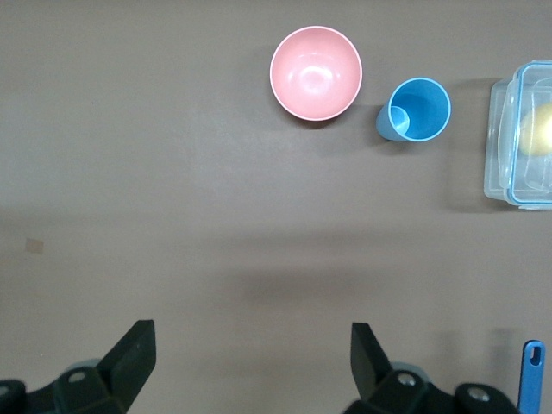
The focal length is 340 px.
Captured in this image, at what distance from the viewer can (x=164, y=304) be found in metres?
0.570

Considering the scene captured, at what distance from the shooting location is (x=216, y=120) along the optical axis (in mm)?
545

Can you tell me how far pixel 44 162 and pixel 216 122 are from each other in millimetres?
296

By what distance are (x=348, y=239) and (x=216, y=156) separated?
25.9cm

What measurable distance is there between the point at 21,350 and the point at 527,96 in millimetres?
922

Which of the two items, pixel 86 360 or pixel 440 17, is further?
pixel 86 360

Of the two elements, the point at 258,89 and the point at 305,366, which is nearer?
the point at 258,89

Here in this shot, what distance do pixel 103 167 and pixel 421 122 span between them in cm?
51.4

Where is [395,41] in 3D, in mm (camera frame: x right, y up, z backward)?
(189, 268, -533)

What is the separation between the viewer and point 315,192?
1.816 ft

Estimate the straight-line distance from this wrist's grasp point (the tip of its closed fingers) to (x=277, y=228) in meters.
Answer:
0.396

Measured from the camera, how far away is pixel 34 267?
56.6 cm

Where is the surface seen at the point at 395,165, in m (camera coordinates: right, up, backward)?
(0.193, 0.071, -0.549)

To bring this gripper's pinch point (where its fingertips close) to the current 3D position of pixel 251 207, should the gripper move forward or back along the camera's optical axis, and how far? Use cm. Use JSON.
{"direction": "forward", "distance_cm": 39.2}

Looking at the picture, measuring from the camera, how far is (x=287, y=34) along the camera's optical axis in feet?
1.750

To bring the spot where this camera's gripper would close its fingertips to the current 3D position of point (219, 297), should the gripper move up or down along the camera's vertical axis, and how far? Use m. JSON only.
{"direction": "down", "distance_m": 0.093}

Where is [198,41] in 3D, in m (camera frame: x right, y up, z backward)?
(-0.128, 0.268, -0.534)

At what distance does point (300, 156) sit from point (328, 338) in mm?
315

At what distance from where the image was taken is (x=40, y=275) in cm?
56.7

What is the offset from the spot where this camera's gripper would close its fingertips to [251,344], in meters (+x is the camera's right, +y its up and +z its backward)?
(-0.036, -0.176, -0.412)

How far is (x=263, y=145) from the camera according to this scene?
21.55 inches

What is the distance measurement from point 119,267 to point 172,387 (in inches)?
9.09

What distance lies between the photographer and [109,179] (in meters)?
0.553

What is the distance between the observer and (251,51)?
535mm
